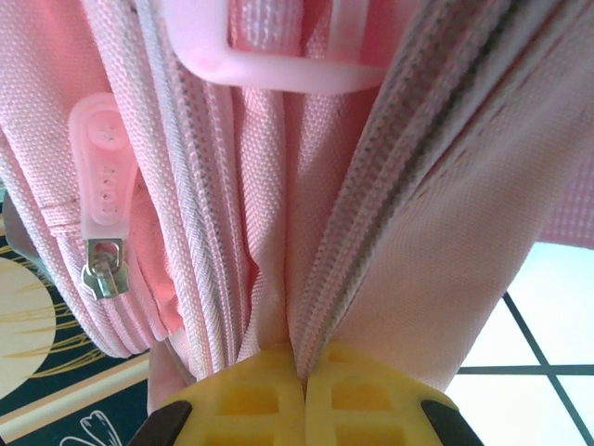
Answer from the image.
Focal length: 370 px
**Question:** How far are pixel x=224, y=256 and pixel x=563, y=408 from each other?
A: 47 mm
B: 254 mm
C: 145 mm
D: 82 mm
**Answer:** C

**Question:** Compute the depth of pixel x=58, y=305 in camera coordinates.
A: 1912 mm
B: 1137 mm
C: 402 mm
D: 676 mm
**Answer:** D

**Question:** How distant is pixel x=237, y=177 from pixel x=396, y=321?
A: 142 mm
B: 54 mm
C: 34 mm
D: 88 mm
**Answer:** B

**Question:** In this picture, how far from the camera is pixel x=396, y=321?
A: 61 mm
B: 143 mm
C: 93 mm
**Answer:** C

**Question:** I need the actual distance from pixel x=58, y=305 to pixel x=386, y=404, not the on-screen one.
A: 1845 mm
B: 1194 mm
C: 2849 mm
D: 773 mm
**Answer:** D

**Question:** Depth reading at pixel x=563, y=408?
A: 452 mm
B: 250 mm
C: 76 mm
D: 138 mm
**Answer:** D

